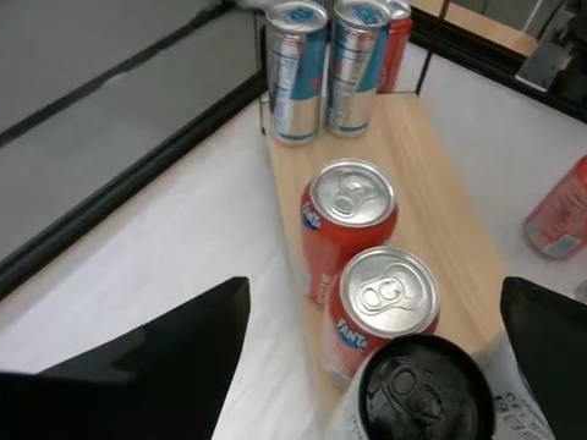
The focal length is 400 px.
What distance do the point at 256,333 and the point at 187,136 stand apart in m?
0.247

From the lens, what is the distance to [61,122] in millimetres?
1750

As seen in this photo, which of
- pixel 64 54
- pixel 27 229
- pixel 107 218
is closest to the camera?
pixel 107 218

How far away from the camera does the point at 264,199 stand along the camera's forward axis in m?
0.445

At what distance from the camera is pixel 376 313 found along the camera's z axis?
0.202 metres

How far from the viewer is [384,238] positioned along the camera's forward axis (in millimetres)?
244

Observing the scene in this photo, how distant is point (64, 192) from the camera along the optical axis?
154.7 centimetres

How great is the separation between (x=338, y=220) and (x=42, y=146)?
178.7 centimetres

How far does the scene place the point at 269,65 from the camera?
1.198ft

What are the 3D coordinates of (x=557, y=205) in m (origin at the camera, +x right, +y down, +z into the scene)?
(0.264, -0.014, 0.370)

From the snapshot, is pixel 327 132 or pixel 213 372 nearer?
pixel 213 372

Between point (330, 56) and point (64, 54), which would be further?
point (64, 54)

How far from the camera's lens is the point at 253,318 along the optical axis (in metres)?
0.369

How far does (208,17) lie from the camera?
2.254 metres

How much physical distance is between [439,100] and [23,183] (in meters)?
1.572

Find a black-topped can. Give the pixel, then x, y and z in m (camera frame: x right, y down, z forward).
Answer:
(424, 385), at (0.052, 0.066, 0.150)

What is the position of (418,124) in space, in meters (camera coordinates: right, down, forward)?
(0.151, -0.116, 0.464)

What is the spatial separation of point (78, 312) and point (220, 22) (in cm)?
220.8
